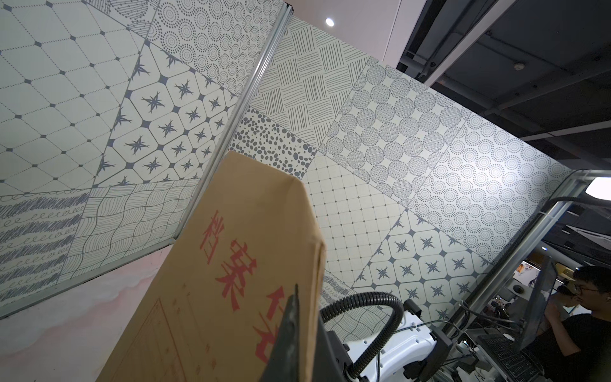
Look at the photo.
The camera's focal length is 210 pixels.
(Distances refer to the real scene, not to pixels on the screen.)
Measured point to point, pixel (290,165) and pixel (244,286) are 69.9 cm apart.
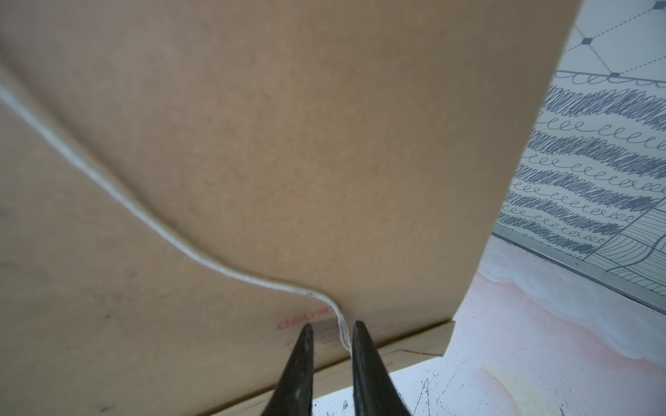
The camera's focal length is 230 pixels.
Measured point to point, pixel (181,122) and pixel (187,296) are 4.8 cm apart.
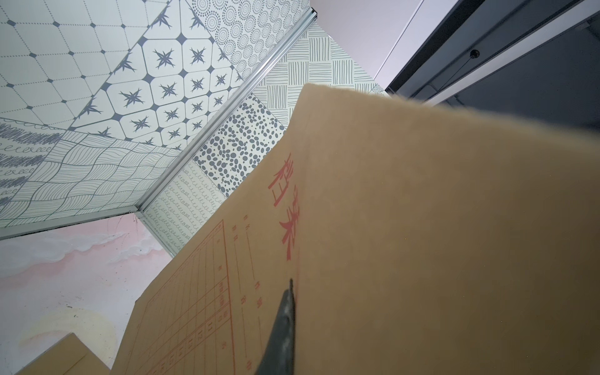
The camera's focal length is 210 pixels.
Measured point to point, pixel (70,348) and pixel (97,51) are 52.0 cm apart.
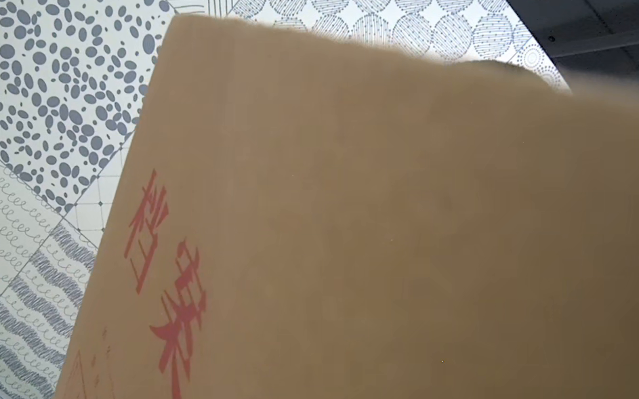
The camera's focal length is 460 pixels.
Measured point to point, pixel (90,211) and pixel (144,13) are 29.2 cm apart.
